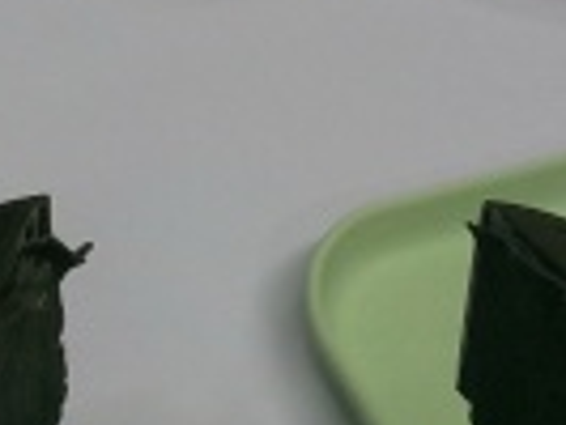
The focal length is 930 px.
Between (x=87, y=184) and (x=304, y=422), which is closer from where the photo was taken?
(x=304, y=422)

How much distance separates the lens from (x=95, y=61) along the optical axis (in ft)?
0.941

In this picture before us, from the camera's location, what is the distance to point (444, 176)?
0.268 meters

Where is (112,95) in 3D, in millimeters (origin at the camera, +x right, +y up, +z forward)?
(-51, 35, 275)

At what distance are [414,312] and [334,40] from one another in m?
0.117

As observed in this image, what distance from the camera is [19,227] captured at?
0.313 ft

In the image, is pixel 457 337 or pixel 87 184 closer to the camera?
pixel 457 337

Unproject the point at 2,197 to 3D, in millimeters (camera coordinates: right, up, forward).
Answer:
(-75, 4, 240)

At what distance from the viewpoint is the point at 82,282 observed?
0.222 m

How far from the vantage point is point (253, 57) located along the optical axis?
0.977ft

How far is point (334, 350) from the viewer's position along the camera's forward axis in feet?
0.668

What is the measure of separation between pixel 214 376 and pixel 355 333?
0.115 feet

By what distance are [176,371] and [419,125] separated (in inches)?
4.61

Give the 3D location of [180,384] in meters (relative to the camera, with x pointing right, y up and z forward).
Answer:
(-0.023, -0.039, 0.205)

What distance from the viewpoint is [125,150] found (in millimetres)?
258

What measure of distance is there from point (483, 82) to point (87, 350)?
160mm

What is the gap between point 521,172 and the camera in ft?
0.827

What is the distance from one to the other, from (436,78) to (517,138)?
3.3 centimetres

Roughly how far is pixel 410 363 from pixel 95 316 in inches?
2.91

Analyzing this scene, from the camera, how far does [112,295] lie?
22.0 cm
